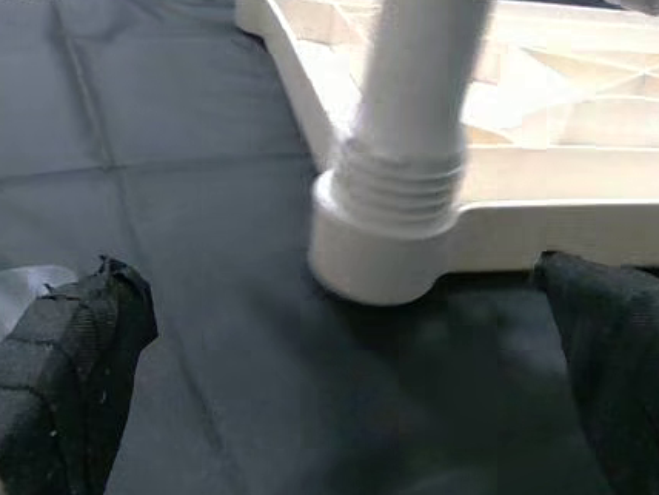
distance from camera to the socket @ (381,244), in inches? Roughly 8.7 inches from the viewpoint.
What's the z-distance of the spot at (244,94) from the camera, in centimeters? 39.8 centimeters.
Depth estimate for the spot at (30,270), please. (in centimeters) The camera is 23.9 centimeters from the spot at (30,270).
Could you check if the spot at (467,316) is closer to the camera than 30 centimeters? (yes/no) Yes.
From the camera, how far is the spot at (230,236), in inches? About 10.7 inches.
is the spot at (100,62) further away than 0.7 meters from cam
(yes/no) No.
